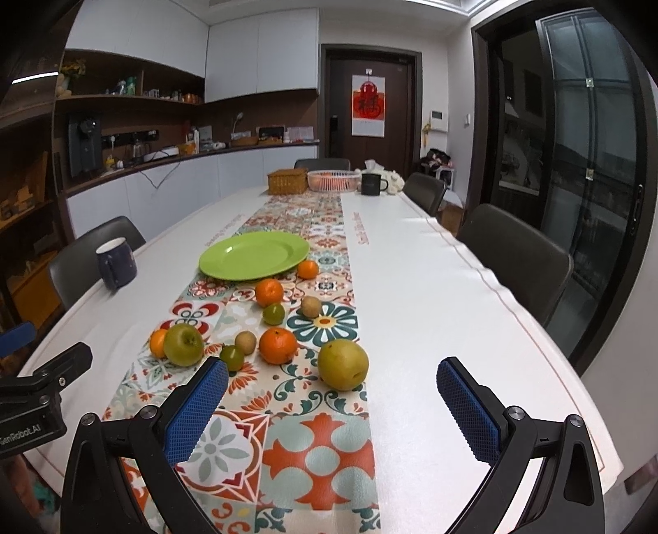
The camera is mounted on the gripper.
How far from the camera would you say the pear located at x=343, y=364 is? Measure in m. From the viewpoint of this photo, the pear located at x=343, y=364 is 0.217 m away.
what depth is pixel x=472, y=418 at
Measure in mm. The z-distance from the camera to pixel x=472, y=418 is 71 mm.
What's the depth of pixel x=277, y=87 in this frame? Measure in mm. Pixel x=277, y=87 has a depth from the camera of 1590 mm.
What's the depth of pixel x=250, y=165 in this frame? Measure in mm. The camera is separated from pixel x=250, y=165 by 1951 mm.
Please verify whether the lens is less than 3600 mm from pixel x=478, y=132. yes
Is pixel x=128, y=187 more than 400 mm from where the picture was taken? yes
